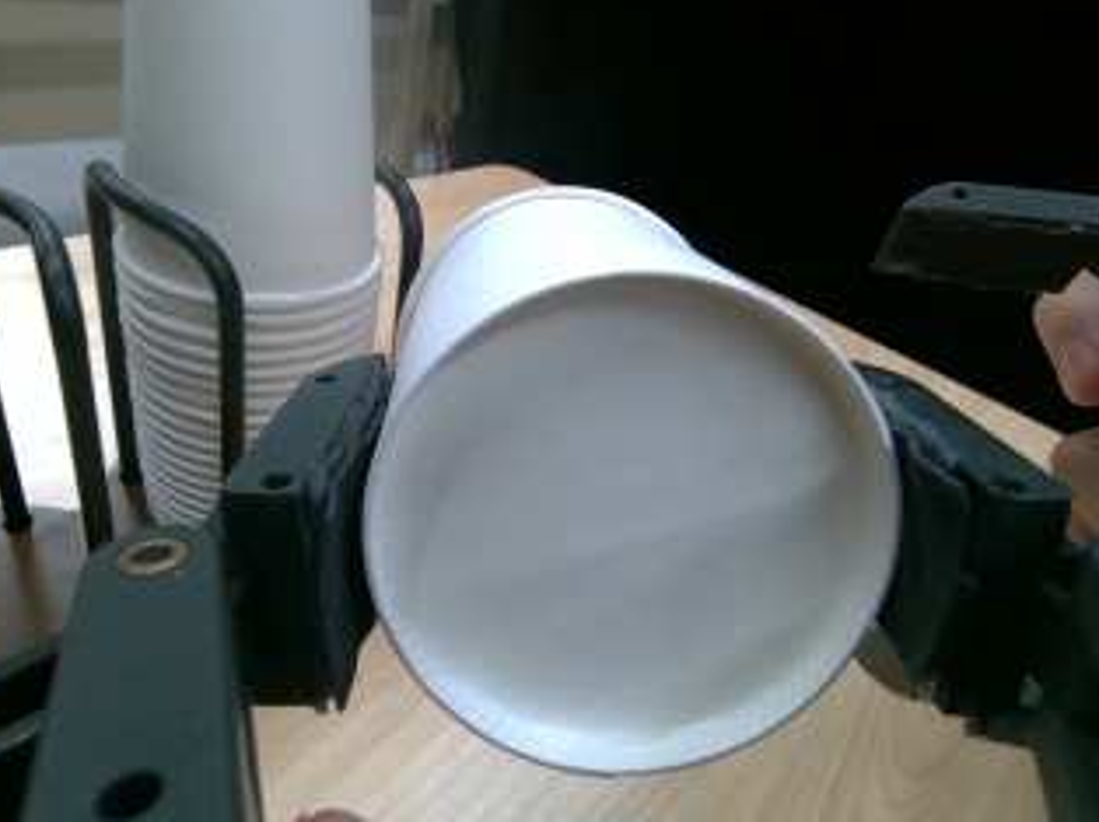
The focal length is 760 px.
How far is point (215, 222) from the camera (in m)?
0.187
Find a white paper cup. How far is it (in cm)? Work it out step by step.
Position in the image: (631, 491)
Edge pixels: (462, 721), (756, 287)
Apparent size = √((756 − 462)² + (721 − 287)²) = 524 px
Real size ≈ 5.5 cm
Depth = focal length × real size ÷ apparent size = 760 × 5.5 ÷ 524 = 8.0 cm
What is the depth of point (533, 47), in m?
1.366
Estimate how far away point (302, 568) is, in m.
0.073
